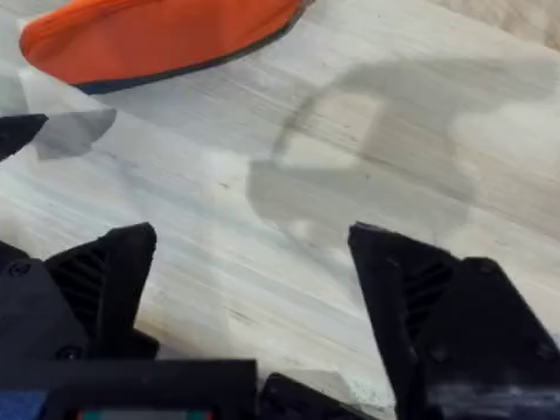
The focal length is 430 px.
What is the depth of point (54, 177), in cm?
45.5
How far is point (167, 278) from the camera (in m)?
0.458
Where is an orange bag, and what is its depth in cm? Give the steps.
Pixel: (109, 46)
Opposite edges: (21, 46), (259, 46)
Apparent size = 259 - 21 = 238 px
Actual size ≈ 19.4 cm
Depth = focal length × actual size / apparent size = 430 × 19.4 / 238 = 35.1 cm
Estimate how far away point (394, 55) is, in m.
0.358
